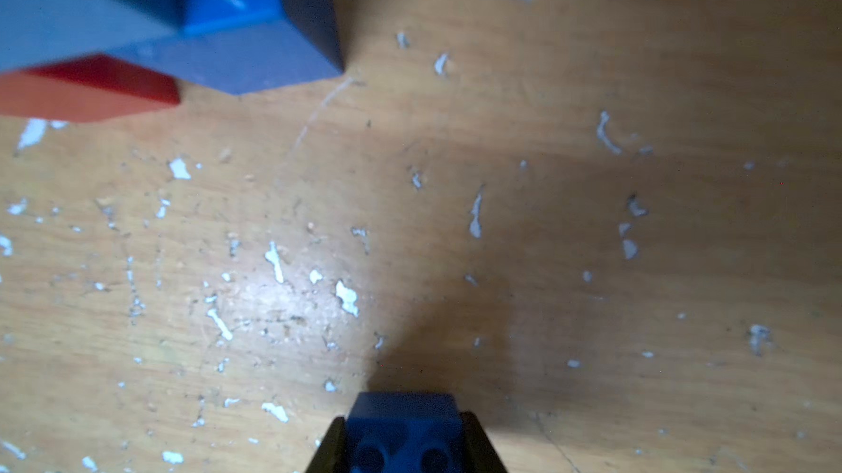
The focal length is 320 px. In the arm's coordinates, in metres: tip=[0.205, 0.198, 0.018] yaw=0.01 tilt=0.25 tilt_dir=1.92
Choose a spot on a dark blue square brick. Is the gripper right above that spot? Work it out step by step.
Dark blue square brick: pixel (406, 455)
Spot straight below the gripper: (394, 433)
Gap right in the picture ≈ 0.004 m
Gap up in the picture ≈ 0.006 m, ignoring height (the point only appears below the landing spot because of the viewpoint)
Picture right, in the arm's axes = (cos(yaw), sin(yaw)) = (cos(0.01), sin(0.01)) = (1.000, 0.010)
Picture up, in the arm's axes = (-sin(yaw), cos(yaw)) = (-0.010, 1.000)
Move = gap right · picture right + gap up · picture up = 0.004 · (1.000, 0.010) + 0.006 · (-0.010, 1.000) = (0.004, 0.006) m
Target = tip + move = (0.205, 0.198) + (0.004, 0.006) = (0.209, 0.204) m
Length of the move = √(0.004² + 0.006²) = 0.007 m
Lined up (within 0.02 m)? 0.007 < 0.02, so yes
